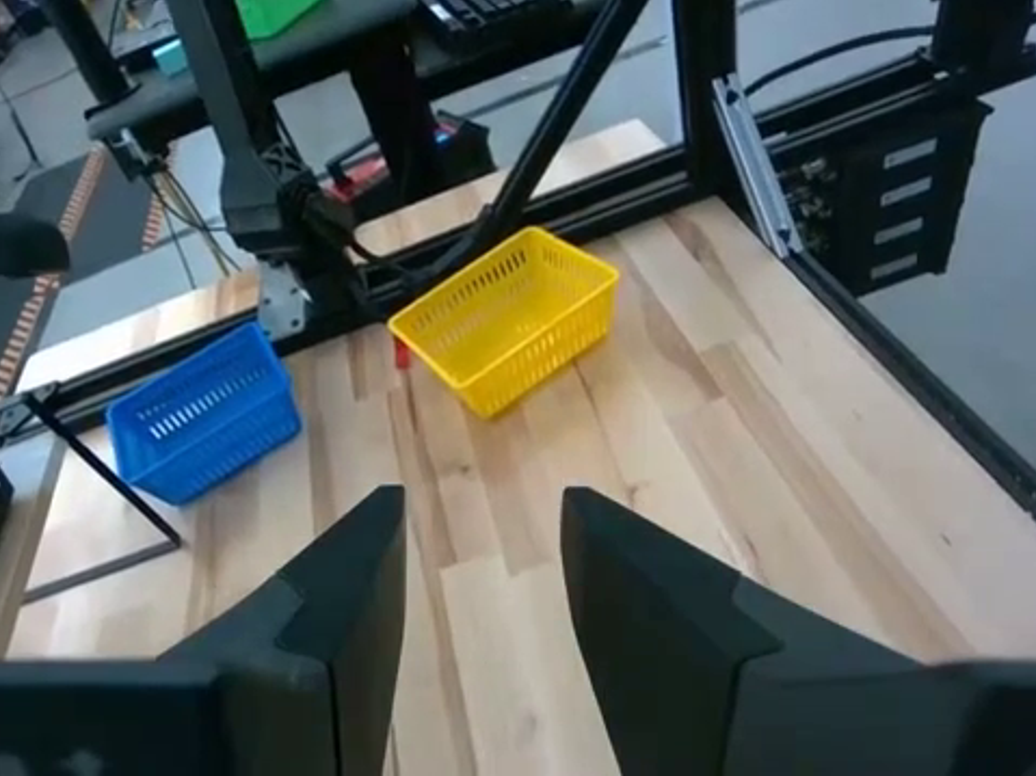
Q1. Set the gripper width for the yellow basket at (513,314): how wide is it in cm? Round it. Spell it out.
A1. Sixteen centimetres.

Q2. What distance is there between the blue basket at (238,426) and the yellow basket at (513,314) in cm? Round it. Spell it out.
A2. Twenty-five centimetres.

